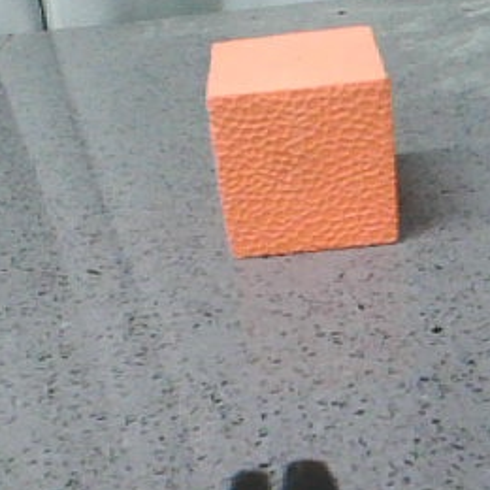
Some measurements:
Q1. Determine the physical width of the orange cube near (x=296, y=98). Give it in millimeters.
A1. ~58mm

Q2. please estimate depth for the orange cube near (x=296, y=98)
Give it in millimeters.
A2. ~294mm

